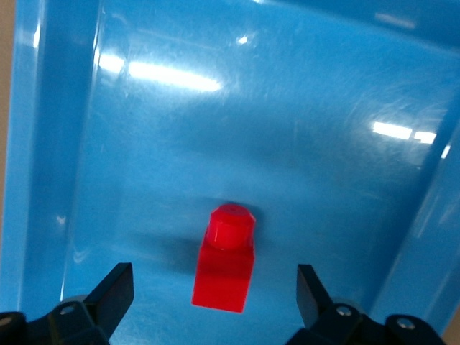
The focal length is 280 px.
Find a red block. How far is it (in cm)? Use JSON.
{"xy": [226, 259], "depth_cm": 15.6}
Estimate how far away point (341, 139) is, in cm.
16.5
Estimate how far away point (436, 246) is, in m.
0.17
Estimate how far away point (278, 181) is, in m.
0.17
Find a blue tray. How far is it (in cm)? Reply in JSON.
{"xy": [307, 113], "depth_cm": 16.2}
